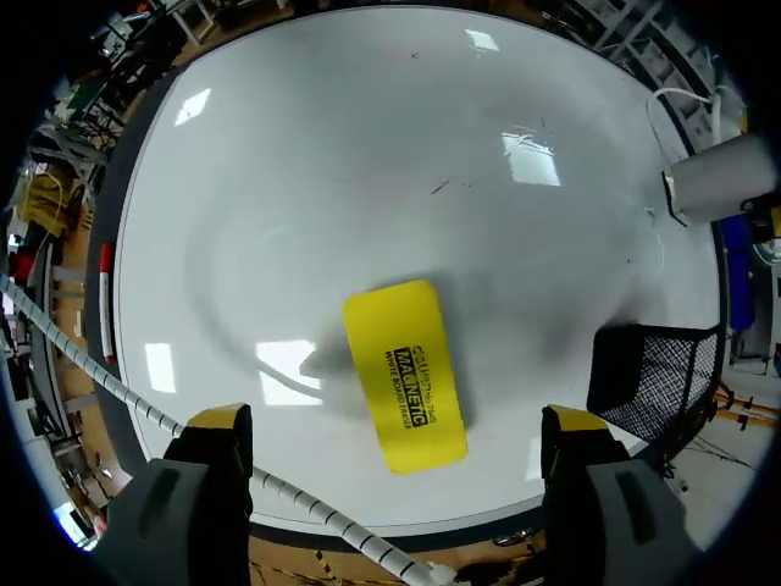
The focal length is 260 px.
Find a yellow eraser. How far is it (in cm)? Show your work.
Pixel: (394, 329)
Opposite edges: (364, 388), (451, 368)
Size in the image = √((451 - 364)² + (388 - 368)²) = 89 px
Physical size ≈ 4.7 cm
Depth = focal length × physical size / size in the image = 260 × 4.7 / 89 = 13.7 cm
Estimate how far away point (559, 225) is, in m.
0.159
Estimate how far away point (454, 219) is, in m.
0.158
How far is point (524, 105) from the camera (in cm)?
16.1
